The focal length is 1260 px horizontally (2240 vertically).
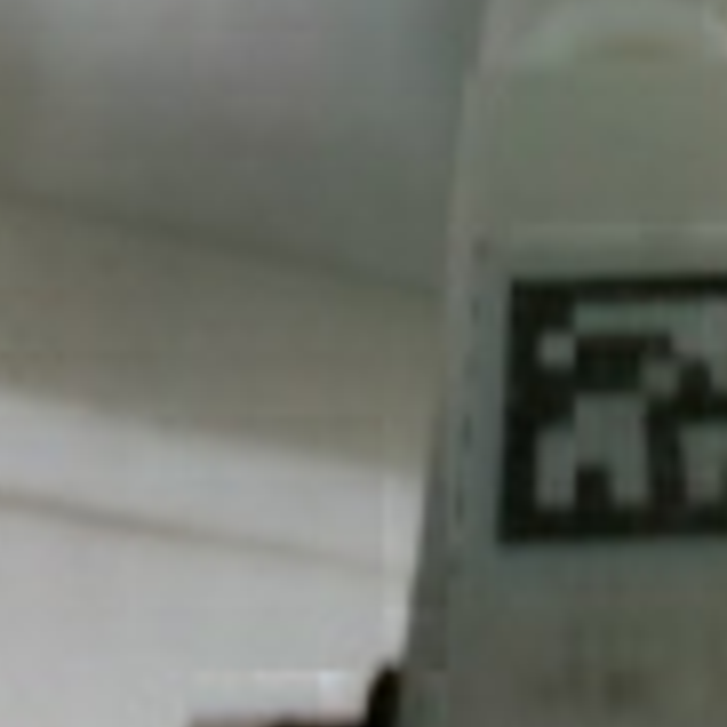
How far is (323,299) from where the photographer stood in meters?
0.159

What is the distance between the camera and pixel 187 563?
0.146 m

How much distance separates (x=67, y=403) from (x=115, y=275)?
0.017 m

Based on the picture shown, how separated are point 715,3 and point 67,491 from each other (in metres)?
0.075

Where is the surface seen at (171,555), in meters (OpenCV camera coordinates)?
(-0.020, 0.011, 0.146)

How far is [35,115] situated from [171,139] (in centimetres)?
1.6

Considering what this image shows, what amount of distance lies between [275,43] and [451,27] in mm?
21

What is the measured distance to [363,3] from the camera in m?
0.154

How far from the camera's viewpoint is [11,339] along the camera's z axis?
14.9cm

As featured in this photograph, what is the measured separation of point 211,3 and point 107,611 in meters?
0.041

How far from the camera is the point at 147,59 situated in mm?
159

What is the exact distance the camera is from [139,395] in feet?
0.475

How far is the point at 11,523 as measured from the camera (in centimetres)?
14.6

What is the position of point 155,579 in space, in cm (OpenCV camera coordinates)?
(-2.2, 1.3, 14.6)

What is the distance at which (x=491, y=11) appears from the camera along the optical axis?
0.147 m

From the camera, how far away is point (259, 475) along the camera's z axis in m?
0.142

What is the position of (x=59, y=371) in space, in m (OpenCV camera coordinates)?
(-0.032, 0.000, 0.146)
